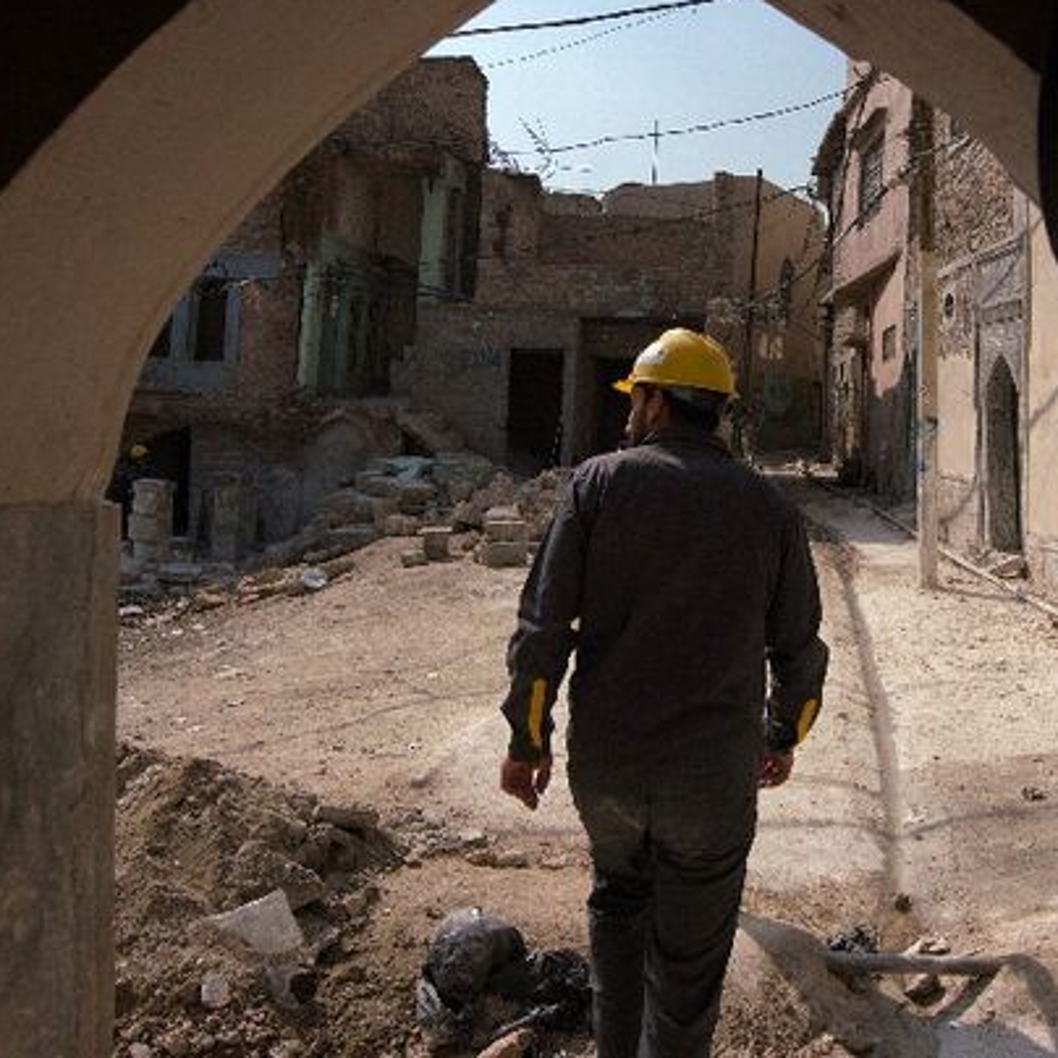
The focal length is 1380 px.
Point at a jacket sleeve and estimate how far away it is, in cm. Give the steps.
Pixel: (548, 627)
Endpoints: (522, 760), (582, 472)
Size in the image = sqrt((582 - 522)^2 + (760 - 472)^2) = 294 px
Real size ≈ 56.7 cm
Distance = focal length * real size / size in the image = 1380 * 56.7 / 294 = 266.1 cm
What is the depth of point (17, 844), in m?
2.36
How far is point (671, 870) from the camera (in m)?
2.62
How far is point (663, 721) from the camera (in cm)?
260.4
